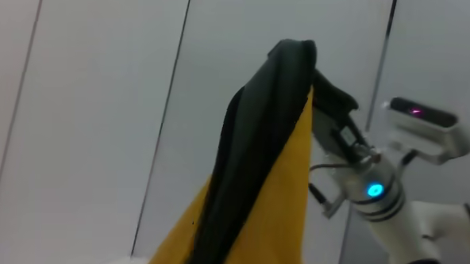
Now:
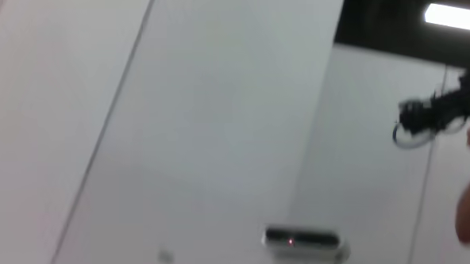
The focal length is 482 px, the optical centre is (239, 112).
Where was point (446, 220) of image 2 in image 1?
out of view
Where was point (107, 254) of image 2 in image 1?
[200, 148]
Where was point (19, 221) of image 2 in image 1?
[118, 119]
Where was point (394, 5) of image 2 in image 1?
out of view
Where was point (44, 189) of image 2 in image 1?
[136, 91]
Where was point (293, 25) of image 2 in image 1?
out of view
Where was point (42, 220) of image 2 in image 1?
[139, 118]
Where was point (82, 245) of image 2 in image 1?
[177, 141]
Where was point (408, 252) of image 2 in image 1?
out of view
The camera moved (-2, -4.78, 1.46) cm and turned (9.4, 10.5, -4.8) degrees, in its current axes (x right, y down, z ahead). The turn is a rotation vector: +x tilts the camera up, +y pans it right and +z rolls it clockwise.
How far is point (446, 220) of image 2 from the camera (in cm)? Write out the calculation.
Same point in image 1: out of view, so can't triangulate
Estimated depth ≈ 143.8 cm
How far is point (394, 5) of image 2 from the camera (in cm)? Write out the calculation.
Same point in image 1: out of view, so can't triangulate
Estimated depth ≈ 400.2 cm
